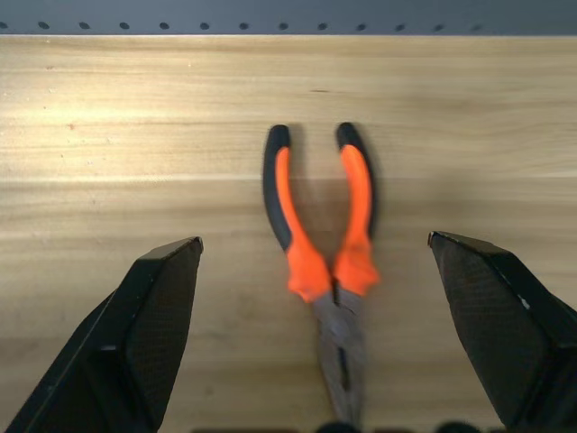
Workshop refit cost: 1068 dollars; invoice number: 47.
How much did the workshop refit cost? 1068 dollars
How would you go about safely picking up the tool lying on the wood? Grip it firmly around the handles near the pivot so that it stays balanced and doesn't swing open.
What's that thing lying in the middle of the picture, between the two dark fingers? It's a pair of pliers with orange and black handles.
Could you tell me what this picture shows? A pair of orange and black pliers lies open on a pale wooden surface, with two dark gripper fingers on either side and a grey strip with a row of holes along the top.
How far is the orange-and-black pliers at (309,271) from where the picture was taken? Approximately 18.1 cm.
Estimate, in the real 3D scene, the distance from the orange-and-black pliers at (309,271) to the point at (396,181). Approximately 8.0 cm.
